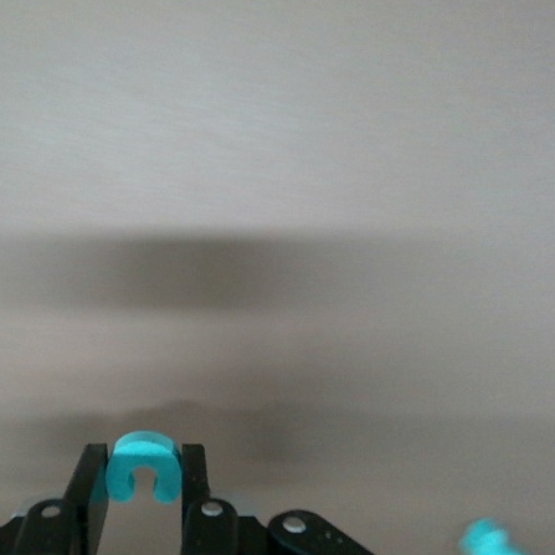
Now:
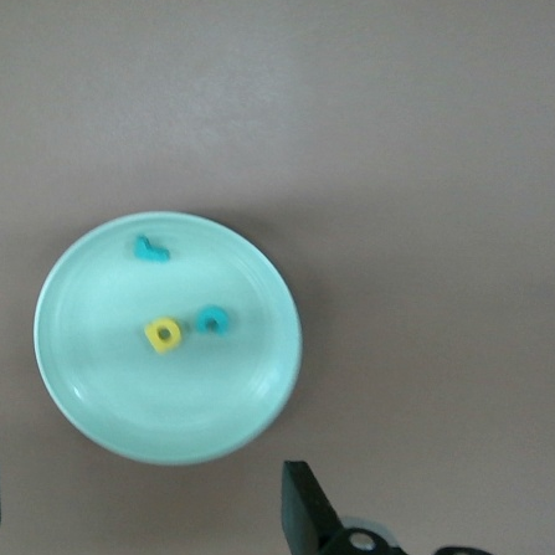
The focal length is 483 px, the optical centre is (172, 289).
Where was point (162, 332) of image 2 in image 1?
out of view
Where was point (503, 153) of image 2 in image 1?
[186, 221]
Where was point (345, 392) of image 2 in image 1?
out of view
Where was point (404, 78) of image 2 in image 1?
[14, 58]
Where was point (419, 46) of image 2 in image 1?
[40, 4]
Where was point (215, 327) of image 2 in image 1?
out of view
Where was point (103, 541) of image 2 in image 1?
out of view
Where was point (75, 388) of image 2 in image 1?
out of view
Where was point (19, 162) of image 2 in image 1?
out of view
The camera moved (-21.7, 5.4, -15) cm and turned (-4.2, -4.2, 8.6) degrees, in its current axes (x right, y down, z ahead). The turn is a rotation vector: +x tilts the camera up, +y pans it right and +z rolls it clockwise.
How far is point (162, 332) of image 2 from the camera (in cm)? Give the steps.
In image 1: out of view, so can't triangulate
Depth by eye ≈ 37.3 cm
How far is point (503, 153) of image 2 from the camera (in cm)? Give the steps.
In image 1: (186, 221)
Lens distortion: small
Without the rotation = (186, 221) rotated by (4.2, 4.2, -8.6) degrees = (209, 180)
Disparity in x = 209 − 503 = -294 px
Pixels from centre = 209 − 172 = 37 px
Depth = (focal length × move right − pixels from centre × move ahead) ÷ disparity = (483 × (-21.7) − 37 × (-15)) ÷ (-294) = (-10481.1 − (-555)) ÷ (-294) = -9926.1 ÷ (-294) = 33.8 cm
